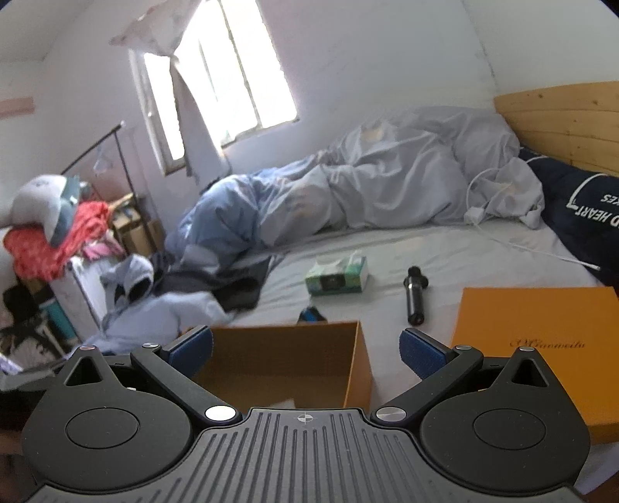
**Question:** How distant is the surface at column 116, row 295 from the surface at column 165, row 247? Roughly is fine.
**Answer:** 0.7 meters.

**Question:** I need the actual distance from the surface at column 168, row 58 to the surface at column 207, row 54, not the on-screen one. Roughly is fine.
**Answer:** 0.2 meters.

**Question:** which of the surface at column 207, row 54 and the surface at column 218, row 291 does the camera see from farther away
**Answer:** The surface at column 207, row 54.

